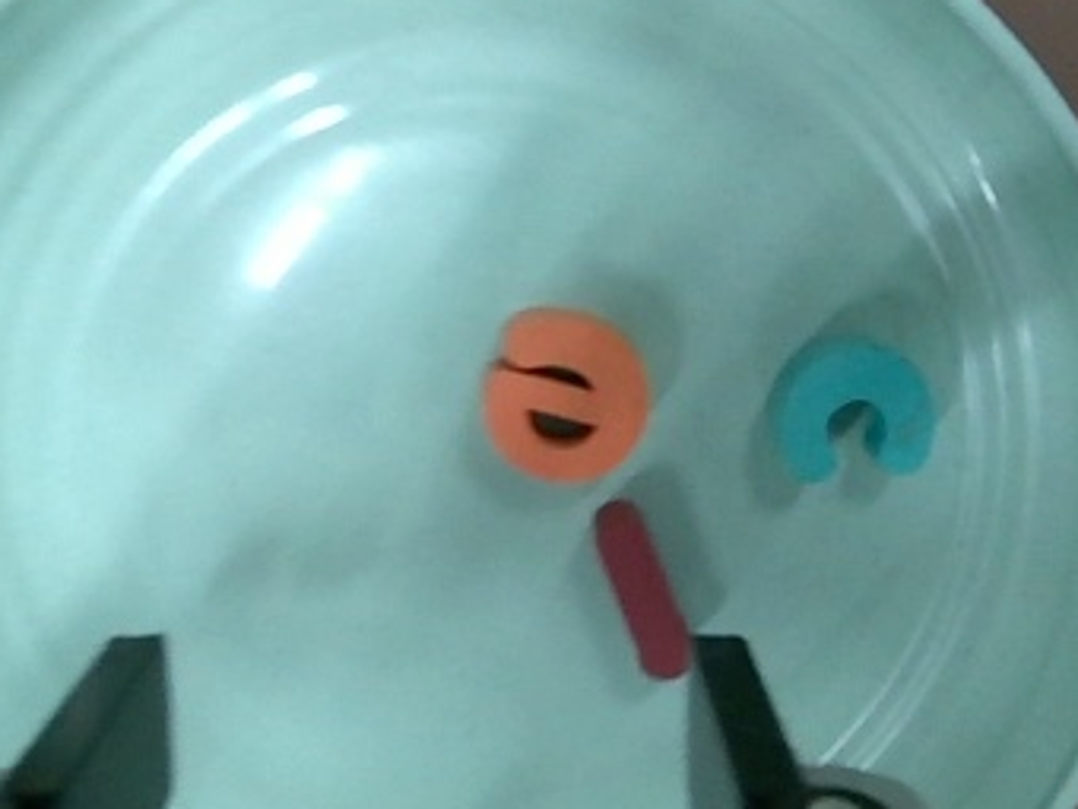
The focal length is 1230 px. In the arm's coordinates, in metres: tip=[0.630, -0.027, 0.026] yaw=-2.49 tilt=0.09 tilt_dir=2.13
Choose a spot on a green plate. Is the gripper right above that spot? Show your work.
Green plate: pixel (271, 87)
Where the gripper would land: (439, 589)
Error right in the picture ≈ -0.023 m
Error up in the picture ≈ 0.079 m
Picture right, in the arm's axes = (cos(yaw), sin(yaw)) = (cos(-2.49), sin(-2.49)) = (-0.795, -0.606)
Picture up, in the arm's axes = (-sin(yaw), cos(yaw)) = (0.606, -0.795)
Move = error right × picture right + error up × picture up = -0.023 × (-0.795, -0.606) + 0.079 × (0.606, -0.795) = (0.066, -0.049) m
Goal = tip + move = (0.630, -0.027) + (0.066, -0.049) = (0.696, -0.076) m
Length of the move = √(0.066² + (-0.049)²) = 0.082 m
Lined up (within 0.02 m)? 0.082 ≥ 0.02, so no
